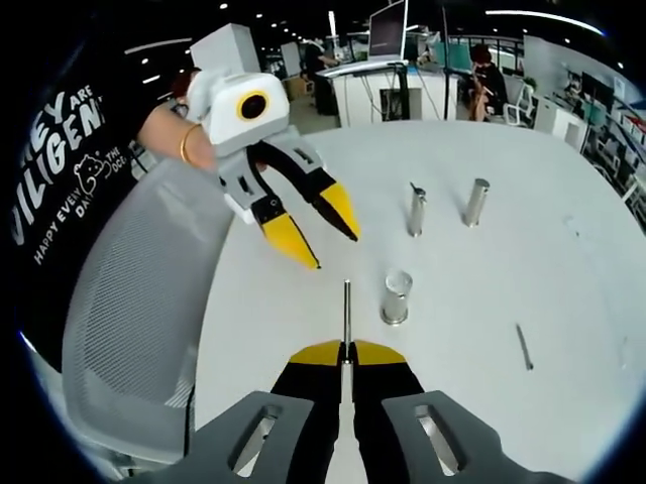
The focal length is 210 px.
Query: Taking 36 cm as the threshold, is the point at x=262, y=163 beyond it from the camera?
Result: No.
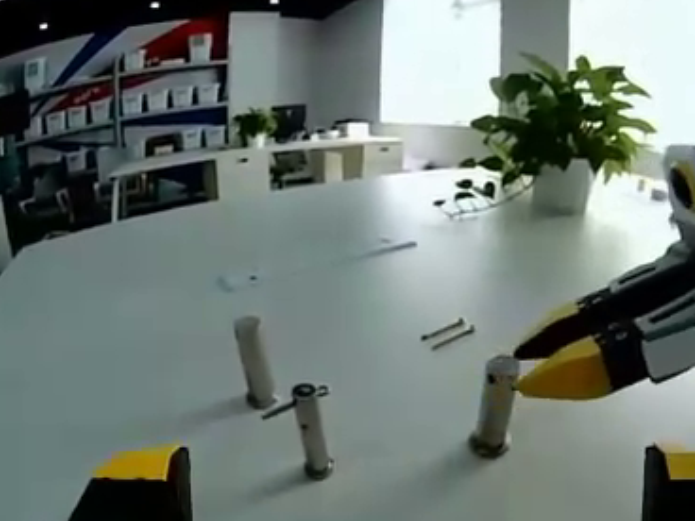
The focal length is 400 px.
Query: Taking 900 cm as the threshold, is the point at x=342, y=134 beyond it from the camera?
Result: No.
